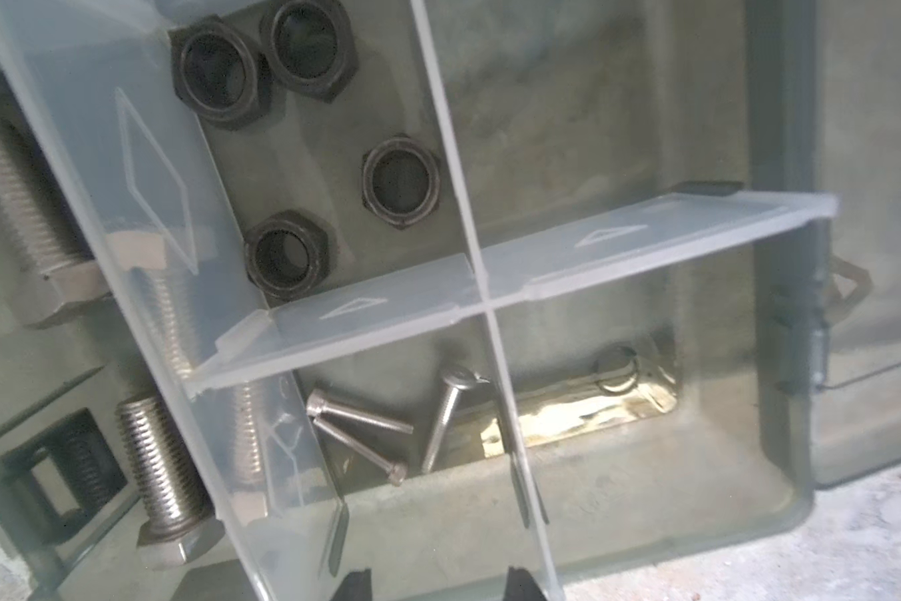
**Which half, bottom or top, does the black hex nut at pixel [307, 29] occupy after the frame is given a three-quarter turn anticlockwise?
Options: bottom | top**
top

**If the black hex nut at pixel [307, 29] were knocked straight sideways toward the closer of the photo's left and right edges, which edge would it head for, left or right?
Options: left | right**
left

